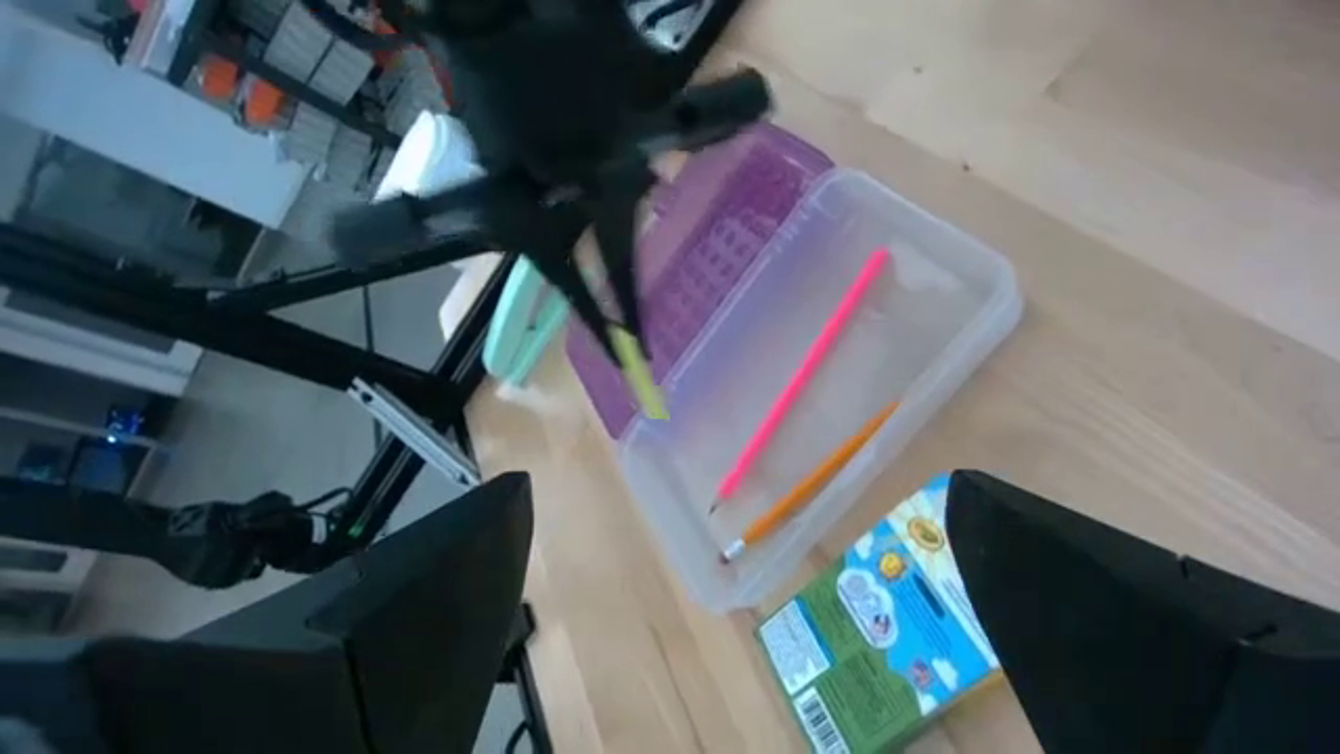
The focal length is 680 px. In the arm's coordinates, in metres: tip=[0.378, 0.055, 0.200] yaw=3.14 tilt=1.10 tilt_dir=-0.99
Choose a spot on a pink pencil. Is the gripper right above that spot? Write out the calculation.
Pink pencil: at (882, 254)
Going straight down, the gripper lands at: (1141, 620)
Offset right in the picture ≈ -0.065 m
Offset up in the picture ≈ 0.190 m
Picture right, in the arm's axes = (cos(yaw), sin(yaw)) = (cos(3.14), sin(3.14)) = (-1.000, 0.002)
Picture up, in the arm's axes = (-sin(yaw), cos(yaw)) = (-0.002, -1.000)
Move = offset right × picture right + offset up × picture up = -0.065 × (-1.000, 0.002) + 0.190 × (-0.002, -1.000) = (0.065, -0.190) m
Goal = tip + move = (0.378, 0.055) + (0.065, -0.190) = (0.443, -0.135) m
Length of the move = √(0.065² + (-0.190)²) = 0.201 m
Lined up (within 0.02 m)? 0.201 ≥ 0.02, so no
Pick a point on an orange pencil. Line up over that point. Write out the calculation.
Orange pencil: at (756, 526)
Going straight down, the gripper lands at: (1141, 620)
Offset right in the picture ≈ -0.159 m
Offset up in the picture ≈ 0.063 m
Picture right, in the arm's axes = (cos(yaw), sin(yaw)) = (cos(3.14), sin(3.14)) = (-1.000, 0.002)
Picture up, in the arm's axes = (-sin(yaw), cos(yaw)) = (-0.002, -1.000)
Move = offset right × picture right + offset up × picture up = -0.159 × (-1.000, 0.002) + 0.063 × (-0.002, -1.000) = (0.159, -0.063) m
Goal = tip + move = (0.378, 0.055) + (0.159, -0.063) = (0.537, -0.008) m
Length of the move = √(0.159² + (-0.063)²) = 0.171 m
Lined up before the move (within 0.02 m)? 0.171 ≥ 0.02, so no
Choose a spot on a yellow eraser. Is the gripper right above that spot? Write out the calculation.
Yellow eraser: at (635, 365)
Going straight down, the gripper lands at: (1141, 620)
Offset right in the picture ≈ -0.131 m
Offset up in the picture ≈ 0.108 m
Picture right, in the arm's axes = (cos(yaw), sin(yaw)) = (cos(3.14), sin(3.14)) = (-1.000, 0.002)
Picture up, in the arm's axes = (-sin(yaw), cos(yaw)) = (-0.002, -1.000)
Move = offset right × picture right + offset up × picture up = -0.131 × (-1.000, 0.002) + 0.108 × (-0.002, -1.000) = (0.131, -0.108) m
Goal = tip + move = (0.378, 0.055) + (0.131, -0.108) = (0.509, -0.053) m
Length of the move = √(0.131² + (-0.108)²) = 0.170 m
Lined up (within 0.02 m)? 0.170 ≥ 0.02, so no
